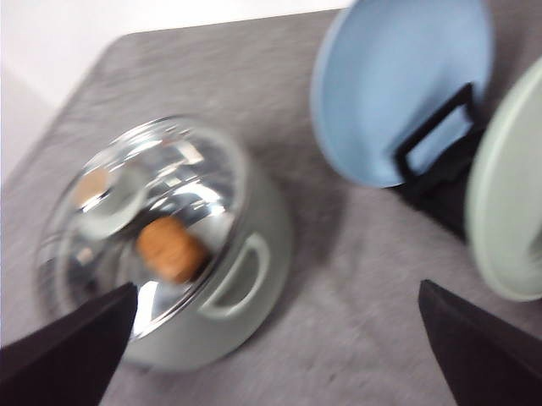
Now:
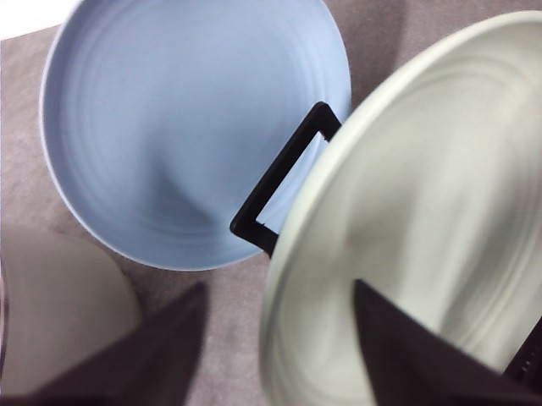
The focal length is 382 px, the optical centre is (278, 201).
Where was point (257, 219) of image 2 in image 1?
[402, 159]
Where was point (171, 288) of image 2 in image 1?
[309, 213]
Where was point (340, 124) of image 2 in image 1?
[469, 106]
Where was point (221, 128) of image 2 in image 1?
[389, 94]
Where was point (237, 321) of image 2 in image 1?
[364, 237]
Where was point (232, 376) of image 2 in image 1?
[358, 272]
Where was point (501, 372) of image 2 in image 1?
out of view
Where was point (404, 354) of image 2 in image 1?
on the gripper
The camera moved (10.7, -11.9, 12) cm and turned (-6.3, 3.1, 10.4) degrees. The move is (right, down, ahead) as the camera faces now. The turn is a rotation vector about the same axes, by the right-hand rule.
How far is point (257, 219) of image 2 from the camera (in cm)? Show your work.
In image 1: (402, 159)
Lens distortion: small
With the camera's turn undone = (402, 159) rotated by (6.3, -3.1, -10.4) degrees = (369, 97)
Parallax in y = 97 - 219 = -122 px
Pixels from centre = 97 - 201 = -104 px
Depth = (focal length * move down - pixels from centre * move ahead) / parallax = (382 * (-11.9) - (-104) * 12) / (-122) = (-4545.8 - (-1248)) / (-122) = -3297.8 / (-122) = 27.0 cm
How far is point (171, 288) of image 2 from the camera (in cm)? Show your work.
In image 1: (309, 213)
Lens distortion: small
With the camera's turn undone = (309, 213) rotated by (6.3, -3.1, -10.4) degrees = (286, 167)
Parallax in y = 167 - 288 = -121 px
Pixels from centre = 167 - 201 = -34 px
Depth = (focal length * move down - pixels from centre * move ahead) / parallax = (382 * (-11.9) - (-34) * 12) / (-121) = (-4545.8 - (-408)) / (-121) = -4137.8 / (-121) = 34.2 cm
